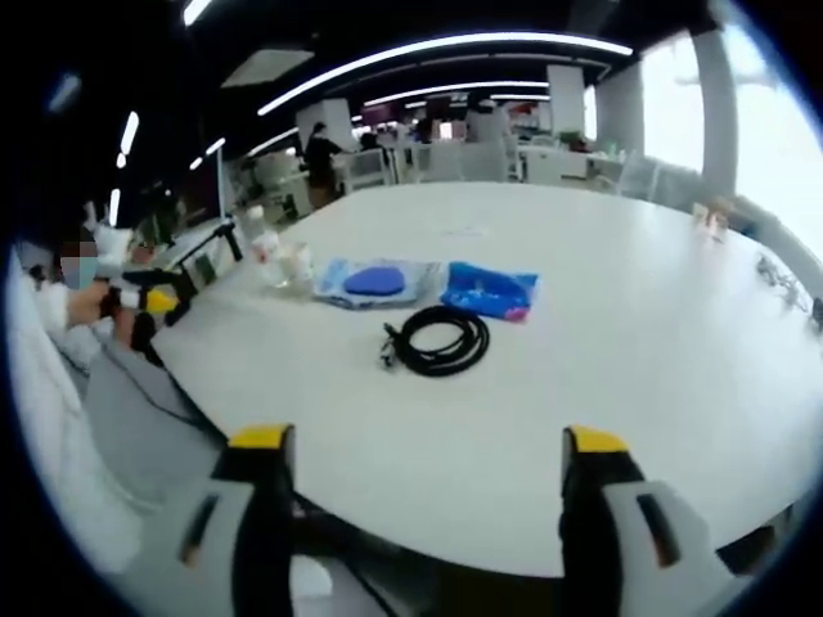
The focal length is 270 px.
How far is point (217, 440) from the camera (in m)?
0.24
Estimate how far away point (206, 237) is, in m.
0.56
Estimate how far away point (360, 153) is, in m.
2.63
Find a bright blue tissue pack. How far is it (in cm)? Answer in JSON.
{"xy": [476, 289], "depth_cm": 38.2}
